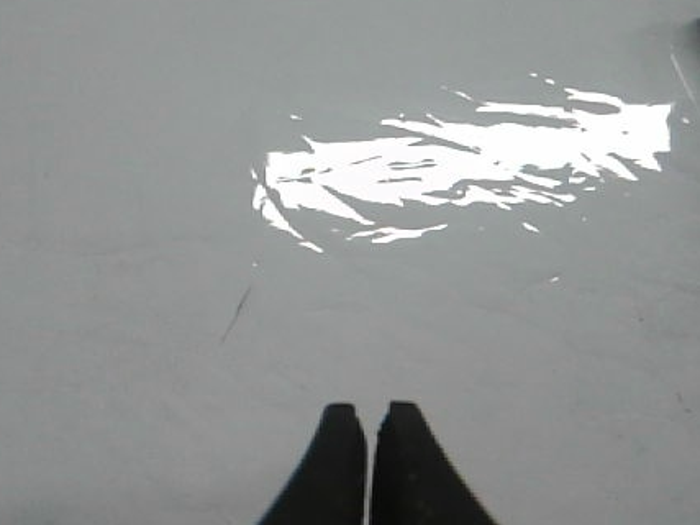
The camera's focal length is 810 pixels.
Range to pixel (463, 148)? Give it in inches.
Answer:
9.7
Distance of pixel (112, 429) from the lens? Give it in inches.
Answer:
8.0
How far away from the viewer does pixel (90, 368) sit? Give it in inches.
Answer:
8.2
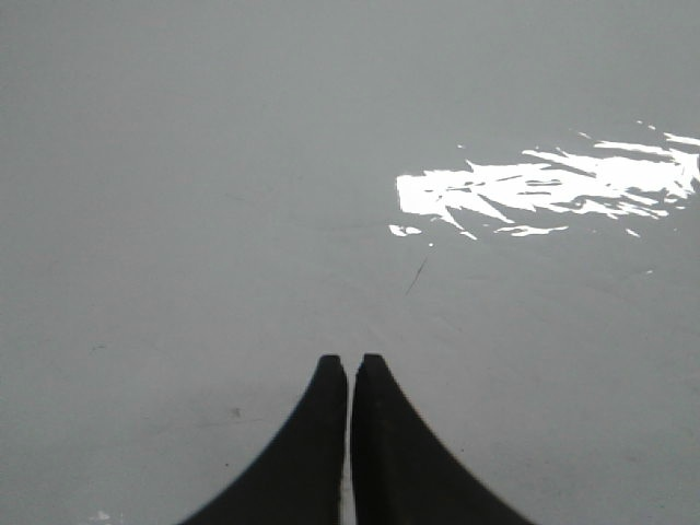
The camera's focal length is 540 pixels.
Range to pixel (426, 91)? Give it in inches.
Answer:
10.0
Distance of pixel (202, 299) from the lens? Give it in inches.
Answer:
8.6
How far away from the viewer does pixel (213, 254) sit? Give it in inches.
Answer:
8.9
